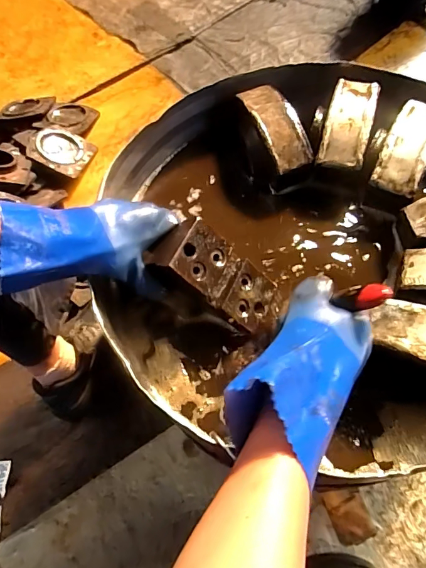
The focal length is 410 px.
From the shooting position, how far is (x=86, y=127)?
111.1cm

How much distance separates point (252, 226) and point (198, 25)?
3.296 ft

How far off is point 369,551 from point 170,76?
121.5cm

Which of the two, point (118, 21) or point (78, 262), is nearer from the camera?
point (78, 262)

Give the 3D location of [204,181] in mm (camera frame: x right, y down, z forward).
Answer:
(-13, -158, 622)

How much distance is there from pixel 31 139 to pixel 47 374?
0.65 m

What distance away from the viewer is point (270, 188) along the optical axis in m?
0.59

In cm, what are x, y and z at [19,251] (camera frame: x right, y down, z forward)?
(-17.7, -3.1, 37.8)

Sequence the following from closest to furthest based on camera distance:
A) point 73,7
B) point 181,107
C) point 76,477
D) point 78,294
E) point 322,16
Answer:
point 181,107 → point 76,477 → point 78,294 → point 322,16 → point 73,7

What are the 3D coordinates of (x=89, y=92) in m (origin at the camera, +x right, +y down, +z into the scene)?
(-0.355, -0.551, 1.172)

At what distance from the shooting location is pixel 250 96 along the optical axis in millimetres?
587

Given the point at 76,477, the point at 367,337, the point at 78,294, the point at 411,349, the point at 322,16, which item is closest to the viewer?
the point at 367,337

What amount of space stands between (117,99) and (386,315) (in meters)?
1.02

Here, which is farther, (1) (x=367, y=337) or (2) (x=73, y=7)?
(2) (x=73, y=7)

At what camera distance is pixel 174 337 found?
1.669ft

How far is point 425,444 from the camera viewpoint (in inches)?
16.97

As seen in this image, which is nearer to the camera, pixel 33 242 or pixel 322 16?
pixel 33 242

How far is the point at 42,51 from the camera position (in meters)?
1.28

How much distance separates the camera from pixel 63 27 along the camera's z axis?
53.14 inches

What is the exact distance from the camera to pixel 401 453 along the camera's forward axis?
0.43 meters

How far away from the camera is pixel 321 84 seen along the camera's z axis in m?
0.59

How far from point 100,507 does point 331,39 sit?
133.2 centimetres

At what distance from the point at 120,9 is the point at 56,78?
382mm
